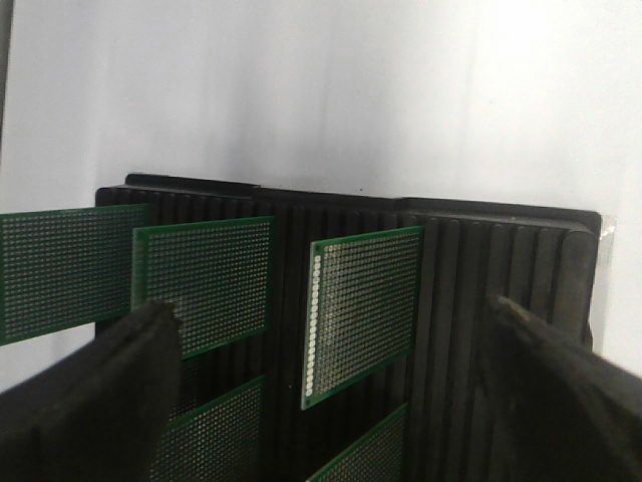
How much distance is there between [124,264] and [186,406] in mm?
82

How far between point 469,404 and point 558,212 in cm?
9.9

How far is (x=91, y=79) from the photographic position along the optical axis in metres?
0.325

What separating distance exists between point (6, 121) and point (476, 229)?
0.326m

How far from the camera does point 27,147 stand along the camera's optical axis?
342 mm

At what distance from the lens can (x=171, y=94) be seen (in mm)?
306

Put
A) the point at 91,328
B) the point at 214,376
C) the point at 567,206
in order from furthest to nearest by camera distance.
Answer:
the point at 91,328
the point at 214,376
the point at 567,206

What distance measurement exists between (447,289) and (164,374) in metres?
0.153

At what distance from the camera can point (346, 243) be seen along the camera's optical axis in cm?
18.3

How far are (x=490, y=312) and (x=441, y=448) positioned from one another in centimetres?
15.3

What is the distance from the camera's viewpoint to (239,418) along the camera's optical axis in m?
0.246

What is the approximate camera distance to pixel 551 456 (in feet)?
0.272

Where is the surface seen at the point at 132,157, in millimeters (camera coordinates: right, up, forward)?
(-120, 39, 315)

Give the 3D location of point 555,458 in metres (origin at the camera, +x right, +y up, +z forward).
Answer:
(0.038, -0.039, 0.082)

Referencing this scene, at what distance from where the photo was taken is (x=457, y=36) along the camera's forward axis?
25.3cm

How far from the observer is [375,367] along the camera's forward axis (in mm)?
209

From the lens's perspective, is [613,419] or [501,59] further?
[501,59]

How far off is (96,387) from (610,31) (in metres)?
0.256

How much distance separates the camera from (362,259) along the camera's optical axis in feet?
0.631

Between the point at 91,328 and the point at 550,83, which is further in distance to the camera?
the point at 91,328

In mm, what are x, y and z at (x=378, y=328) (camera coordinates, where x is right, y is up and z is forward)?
(24, -46, 207)

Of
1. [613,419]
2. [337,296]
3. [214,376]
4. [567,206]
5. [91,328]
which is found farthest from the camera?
[91,328]

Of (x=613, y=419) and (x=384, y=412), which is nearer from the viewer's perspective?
(x=613, y=419)
